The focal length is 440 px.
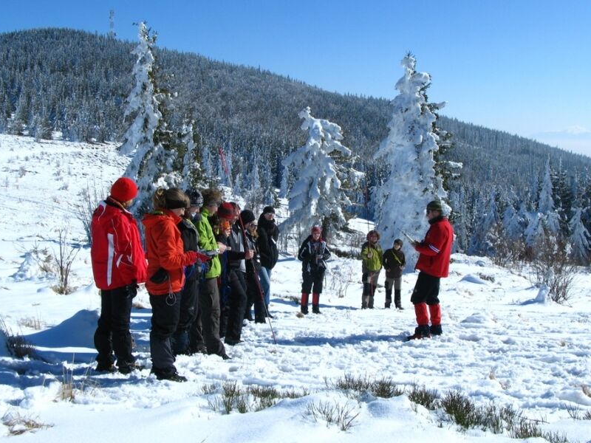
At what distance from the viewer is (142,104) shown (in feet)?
68.2

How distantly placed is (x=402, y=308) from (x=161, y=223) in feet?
30.8

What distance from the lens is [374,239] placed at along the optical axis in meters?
11.6

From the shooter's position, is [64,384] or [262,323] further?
[262,323]

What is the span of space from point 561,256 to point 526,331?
395 inches

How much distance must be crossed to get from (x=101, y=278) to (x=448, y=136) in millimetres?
24118

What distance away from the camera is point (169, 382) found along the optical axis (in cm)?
436

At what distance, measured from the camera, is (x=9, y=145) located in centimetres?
6029

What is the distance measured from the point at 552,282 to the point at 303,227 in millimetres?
15765

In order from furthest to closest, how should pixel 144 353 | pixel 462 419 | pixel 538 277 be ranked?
pixel 538 277
pixel 144 353
pixel 462 419

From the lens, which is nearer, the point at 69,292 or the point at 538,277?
the point at 69,292

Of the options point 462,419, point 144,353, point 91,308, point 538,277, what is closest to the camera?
point 462,419

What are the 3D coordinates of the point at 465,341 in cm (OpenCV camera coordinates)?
(260, 183, 675)

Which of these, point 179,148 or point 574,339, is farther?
point 179,148

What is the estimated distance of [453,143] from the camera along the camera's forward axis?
979 inches

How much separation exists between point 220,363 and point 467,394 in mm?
2748

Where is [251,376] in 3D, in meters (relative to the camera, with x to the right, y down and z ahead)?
(-0.48, 1.68, 4.81)

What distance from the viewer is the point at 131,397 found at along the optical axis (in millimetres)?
3865

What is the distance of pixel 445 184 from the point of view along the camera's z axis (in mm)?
26564

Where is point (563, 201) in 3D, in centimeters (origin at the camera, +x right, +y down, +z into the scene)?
(3276, -239, 5409)

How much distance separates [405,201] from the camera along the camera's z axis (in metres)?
24.9

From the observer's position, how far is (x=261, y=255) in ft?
27.9

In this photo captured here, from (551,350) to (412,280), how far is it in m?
14.9
